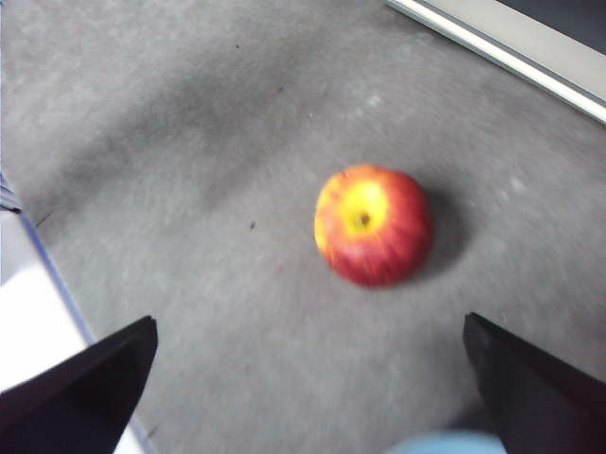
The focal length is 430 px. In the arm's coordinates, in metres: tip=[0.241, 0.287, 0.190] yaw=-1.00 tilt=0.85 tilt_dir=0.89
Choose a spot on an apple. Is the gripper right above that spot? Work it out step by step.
Apple: pixel (373, 231)
Spot straight below the gripper: (397, 376)
Gap right in the picture ≈ 0.002 m
Gap up in the picture ≈ 0.070 m
Picture right, in the arm's axes = (cos(yaw), sin(yaw)) = (cos(-1.00), sin(-1.00)) = (0.540, -0.841)
Picture up, in the arm's axes = (-sin(yaw), cos(yaw)) = (0.841, 0.540)
Move = gap right × picture right + gap up × picture up = 0.002 × (0.540, -0.841) + 0.070 × (0.841, 0.540) = (0.060, 0.036) m
New position = tip + move = (0.241, 0.287) + (0.060, 0.036) = (0.301, 0.323) m
Length of the move = √(0.060² + 0.036²) = 0.070 m
Lined up (within 0.02 m)? 0.070 ≥ 0.02, so no
